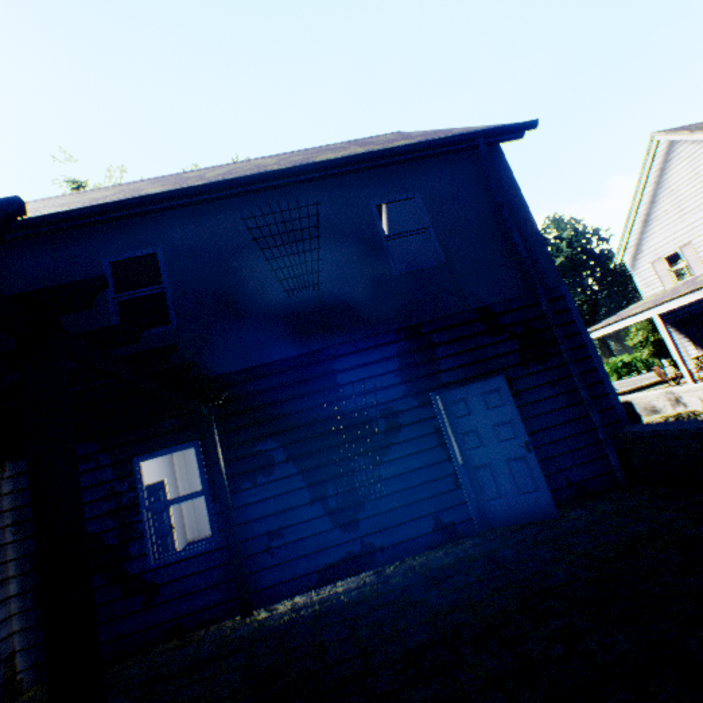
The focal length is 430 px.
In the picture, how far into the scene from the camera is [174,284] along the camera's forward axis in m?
7.35

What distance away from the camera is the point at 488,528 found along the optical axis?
719 cm

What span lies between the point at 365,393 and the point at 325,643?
354 cm

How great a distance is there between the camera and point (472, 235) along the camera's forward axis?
8351 millimetres

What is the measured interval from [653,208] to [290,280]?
74.8 feet

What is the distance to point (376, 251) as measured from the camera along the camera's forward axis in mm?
8008

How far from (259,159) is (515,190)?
844 centimetres

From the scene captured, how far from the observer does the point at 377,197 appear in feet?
27.1

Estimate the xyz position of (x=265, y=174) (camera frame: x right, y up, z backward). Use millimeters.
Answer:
(-1574, 3258, -7587)

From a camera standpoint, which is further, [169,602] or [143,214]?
[143,214]

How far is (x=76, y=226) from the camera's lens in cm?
725

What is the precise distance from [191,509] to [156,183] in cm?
1137

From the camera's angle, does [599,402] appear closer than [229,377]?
No

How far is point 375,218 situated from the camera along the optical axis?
26.7ft

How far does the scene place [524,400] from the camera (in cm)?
775

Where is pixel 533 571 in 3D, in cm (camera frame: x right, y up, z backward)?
(203, -244, -518)

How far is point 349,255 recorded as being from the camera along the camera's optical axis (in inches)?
312

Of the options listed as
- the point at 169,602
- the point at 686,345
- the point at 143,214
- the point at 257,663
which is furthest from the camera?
the point at 686,345

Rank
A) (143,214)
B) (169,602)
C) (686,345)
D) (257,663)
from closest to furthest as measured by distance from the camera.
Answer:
(257,663) → (169,602) → (143,214) → (686,345)

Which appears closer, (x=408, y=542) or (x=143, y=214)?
(x=408, y=542)

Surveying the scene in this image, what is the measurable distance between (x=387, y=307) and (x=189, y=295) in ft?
11.5

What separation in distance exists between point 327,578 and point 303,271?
4.97 meters

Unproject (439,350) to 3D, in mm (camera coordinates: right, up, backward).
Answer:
(1537, 39, -7745)
